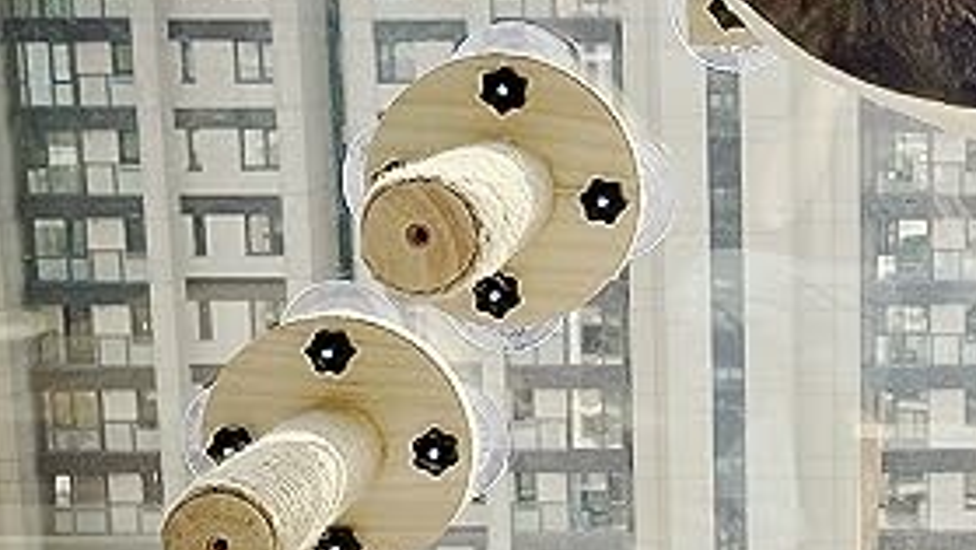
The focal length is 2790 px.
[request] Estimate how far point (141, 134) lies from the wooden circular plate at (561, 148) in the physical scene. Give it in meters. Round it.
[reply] 0.4
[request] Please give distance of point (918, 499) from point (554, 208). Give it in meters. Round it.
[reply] 0.4
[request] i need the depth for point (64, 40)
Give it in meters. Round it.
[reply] 1.7
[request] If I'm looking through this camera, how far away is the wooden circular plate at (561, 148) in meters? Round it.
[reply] 1.5
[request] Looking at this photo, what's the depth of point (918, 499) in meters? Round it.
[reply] 1.7
